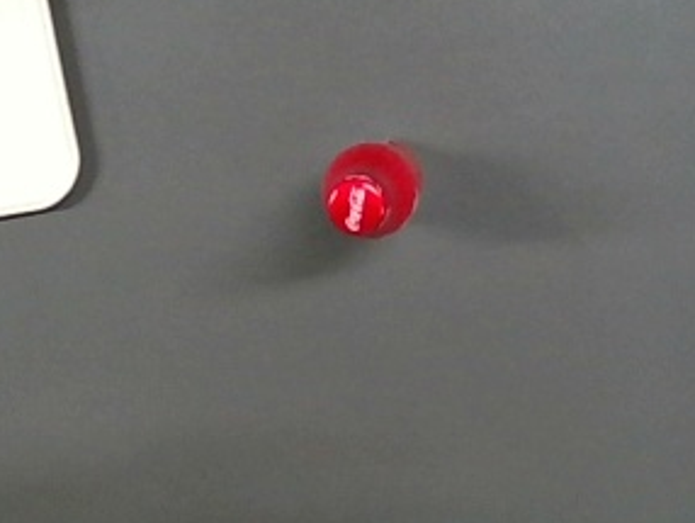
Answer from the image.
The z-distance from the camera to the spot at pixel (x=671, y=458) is 62.6cm.
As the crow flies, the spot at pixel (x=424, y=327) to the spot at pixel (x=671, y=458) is 19.2cm.
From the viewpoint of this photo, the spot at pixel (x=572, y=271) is 61.0cm away.
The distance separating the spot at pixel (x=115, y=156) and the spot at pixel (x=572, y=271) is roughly 30.7cm.
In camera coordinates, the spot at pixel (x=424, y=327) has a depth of 62.2cm.
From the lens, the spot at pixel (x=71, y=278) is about 63.2cm away.
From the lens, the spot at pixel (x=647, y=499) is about 63.2cm away.
